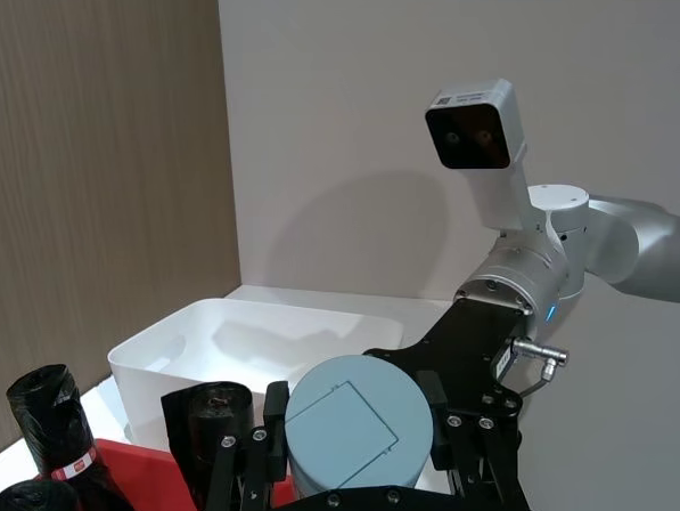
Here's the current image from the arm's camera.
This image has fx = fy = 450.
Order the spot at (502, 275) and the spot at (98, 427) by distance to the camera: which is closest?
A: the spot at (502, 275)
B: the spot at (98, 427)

A

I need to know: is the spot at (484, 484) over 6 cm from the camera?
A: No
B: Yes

B

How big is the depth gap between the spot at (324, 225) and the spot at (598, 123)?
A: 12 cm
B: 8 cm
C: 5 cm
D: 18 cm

D

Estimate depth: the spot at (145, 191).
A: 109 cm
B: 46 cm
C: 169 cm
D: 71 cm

D

